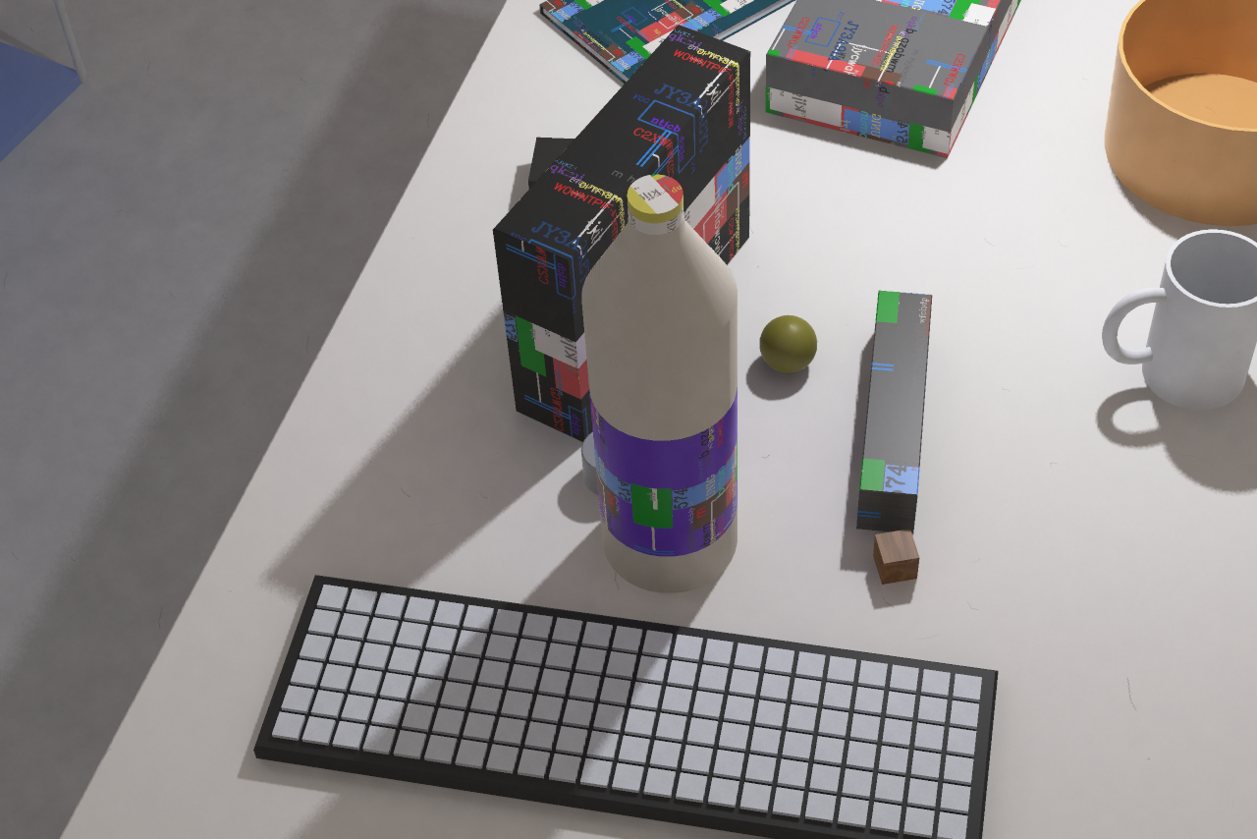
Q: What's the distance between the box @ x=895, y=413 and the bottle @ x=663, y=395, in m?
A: around 0.24 m
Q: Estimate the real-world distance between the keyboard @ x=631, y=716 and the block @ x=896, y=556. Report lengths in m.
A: around 0.20 m
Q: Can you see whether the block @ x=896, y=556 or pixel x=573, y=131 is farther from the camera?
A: pixel x=573, y=131
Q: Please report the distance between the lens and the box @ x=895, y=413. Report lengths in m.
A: around 1.35 m
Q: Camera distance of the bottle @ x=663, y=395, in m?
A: around 1.17 m
